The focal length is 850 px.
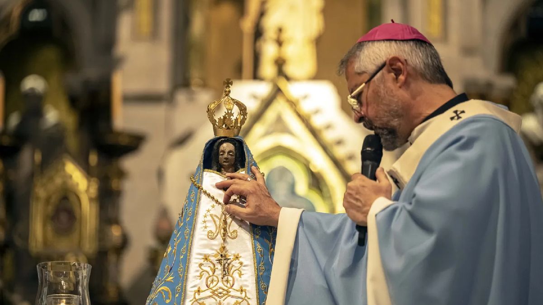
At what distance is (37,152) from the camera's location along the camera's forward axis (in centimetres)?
739

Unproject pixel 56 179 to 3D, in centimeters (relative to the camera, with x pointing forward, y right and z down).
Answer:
(667, -169, 21)

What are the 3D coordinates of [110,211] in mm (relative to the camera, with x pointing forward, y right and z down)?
(6281, -1193, 440)

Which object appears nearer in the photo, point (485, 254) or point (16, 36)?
point (485, 254)

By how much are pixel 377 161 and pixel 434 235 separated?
1.36 feet

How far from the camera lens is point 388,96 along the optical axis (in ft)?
9.48

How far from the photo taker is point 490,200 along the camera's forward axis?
8.37 ft

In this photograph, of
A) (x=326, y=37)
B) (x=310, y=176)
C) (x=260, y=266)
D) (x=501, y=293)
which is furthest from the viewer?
(x=326, y=37)

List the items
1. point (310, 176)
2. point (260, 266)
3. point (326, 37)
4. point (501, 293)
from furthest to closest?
point (326, 37)
point (310, 176)
point (260, 266)
point (501, 293)

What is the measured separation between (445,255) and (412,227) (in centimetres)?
14

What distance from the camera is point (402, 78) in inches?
113

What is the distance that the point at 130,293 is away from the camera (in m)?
6.85

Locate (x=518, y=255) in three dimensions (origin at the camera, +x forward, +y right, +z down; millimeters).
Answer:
(2557, 746, 313)

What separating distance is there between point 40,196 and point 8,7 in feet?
6.73

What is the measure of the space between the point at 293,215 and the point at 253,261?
0.73 feet

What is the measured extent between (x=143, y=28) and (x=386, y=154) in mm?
2491

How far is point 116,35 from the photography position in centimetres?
747

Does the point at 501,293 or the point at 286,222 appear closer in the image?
the point at 501,293

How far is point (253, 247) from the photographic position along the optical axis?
308 cm

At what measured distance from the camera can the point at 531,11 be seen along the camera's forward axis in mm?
7852

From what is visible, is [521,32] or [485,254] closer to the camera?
[485,254]

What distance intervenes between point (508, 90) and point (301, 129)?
2060 mm

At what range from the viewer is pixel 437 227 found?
2535 millimetres
